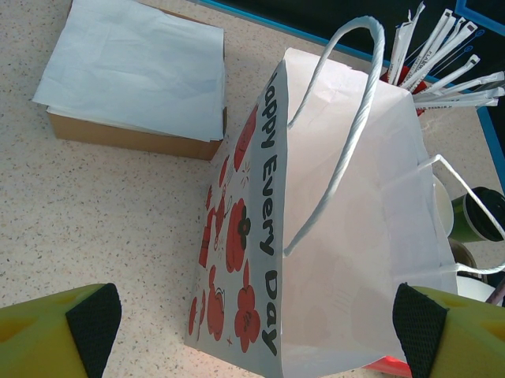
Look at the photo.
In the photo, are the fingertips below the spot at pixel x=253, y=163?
yep
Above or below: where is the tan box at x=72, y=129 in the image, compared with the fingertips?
above
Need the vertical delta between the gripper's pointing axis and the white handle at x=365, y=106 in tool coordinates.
up by 4.1 centimetres
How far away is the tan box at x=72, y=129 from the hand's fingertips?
about 36.8 centimetres
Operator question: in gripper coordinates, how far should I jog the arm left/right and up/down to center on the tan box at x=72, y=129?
left by 22.4 centimetres; down by 3.1 centimetres
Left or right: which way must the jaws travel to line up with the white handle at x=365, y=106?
right
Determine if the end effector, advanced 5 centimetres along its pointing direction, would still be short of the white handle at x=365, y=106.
yep
